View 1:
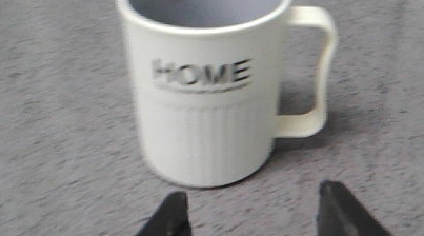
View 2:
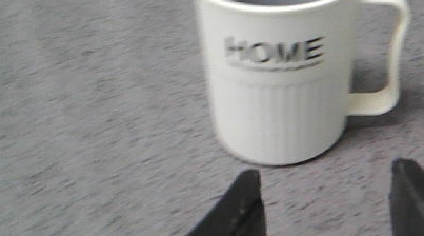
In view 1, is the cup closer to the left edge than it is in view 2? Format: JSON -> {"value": "yes"}
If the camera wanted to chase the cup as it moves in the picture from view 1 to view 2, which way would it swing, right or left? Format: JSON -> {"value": "right"}
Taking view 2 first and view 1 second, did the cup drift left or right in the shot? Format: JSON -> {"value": "left"}
